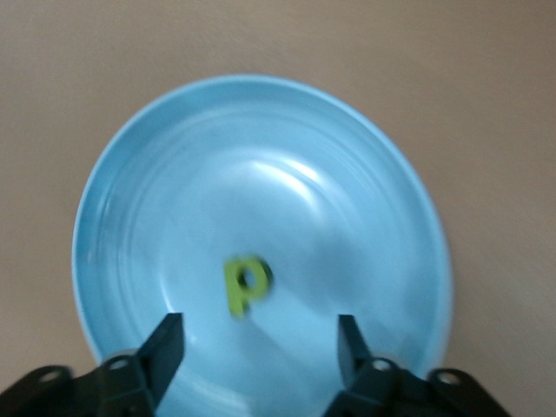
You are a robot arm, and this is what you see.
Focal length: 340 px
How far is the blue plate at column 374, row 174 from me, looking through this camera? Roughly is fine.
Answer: roughly 16 centimetres
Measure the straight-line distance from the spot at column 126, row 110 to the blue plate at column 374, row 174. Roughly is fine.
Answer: roughly 16 centimetres
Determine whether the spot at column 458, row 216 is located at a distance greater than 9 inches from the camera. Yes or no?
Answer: no
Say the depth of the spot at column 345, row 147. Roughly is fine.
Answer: roughly 16 centimetres
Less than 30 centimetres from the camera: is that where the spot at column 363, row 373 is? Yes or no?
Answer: yes
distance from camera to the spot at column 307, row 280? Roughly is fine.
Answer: roughly 18 centimetres
